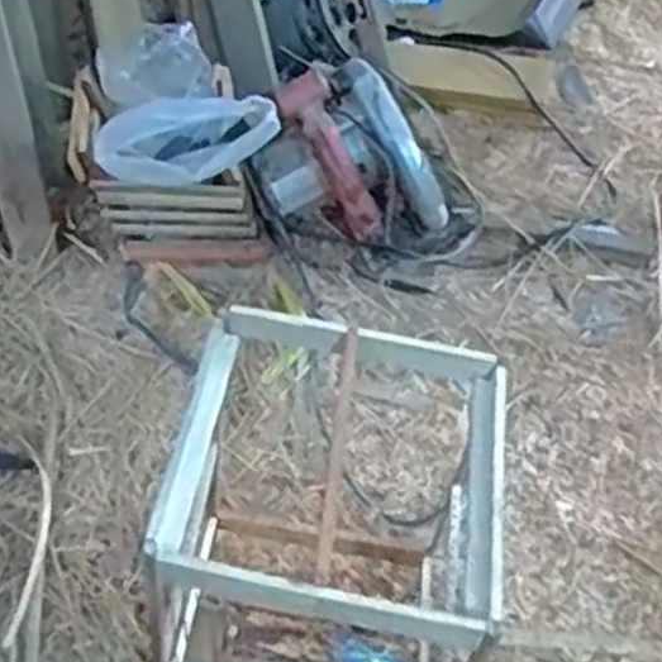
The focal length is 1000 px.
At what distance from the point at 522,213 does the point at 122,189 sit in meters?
0.530

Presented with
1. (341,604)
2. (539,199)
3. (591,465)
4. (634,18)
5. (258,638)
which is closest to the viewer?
(341,604)

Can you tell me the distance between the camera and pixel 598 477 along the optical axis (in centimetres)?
112.6

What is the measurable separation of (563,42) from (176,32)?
71.0cm

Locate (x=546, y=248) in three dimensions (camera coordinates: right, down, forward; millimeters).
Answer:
(272, -107, 1301)

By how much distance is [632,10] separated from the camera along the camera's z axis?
5.419 feet

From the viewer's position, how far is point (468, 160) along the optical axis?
1.401 meters

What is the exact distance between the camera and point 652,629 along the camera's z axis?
101.4 centimetres

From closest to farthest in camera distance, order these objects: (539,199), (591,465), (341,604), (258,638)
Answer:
1. (341,604)
2. (258,638)
3. (591,465)
4. (539,199)

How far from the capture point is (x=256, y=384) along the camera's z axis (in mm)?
1164

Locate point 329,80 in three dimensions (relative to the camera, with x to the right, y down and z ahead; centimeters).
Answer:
(-0.1, -31.7, 124.7)

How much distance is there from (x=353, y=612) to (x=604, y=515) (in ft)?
1.715

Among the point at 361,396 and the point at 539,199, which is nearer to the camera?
the point at 361,396

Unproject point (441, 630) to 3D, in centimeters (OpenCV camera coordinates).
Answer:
(6.5, 18.0, 64.0)

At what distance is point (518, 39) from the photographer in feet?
5.056

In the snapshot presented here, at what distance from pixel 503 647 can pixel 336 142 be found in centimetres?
55.1

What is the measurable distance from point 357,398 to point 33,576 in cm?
40.8

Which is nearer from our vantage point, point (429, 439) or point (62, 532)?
point (62, 532)

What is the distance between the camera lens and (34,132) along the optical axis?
1.205m

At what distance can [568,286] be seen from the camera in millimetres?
1280

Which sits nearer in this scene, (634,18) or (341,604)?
(341,604)

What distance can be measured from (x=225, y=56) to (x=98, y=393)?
22.16 inches

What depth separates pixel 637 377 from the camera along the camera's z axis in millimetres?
1219
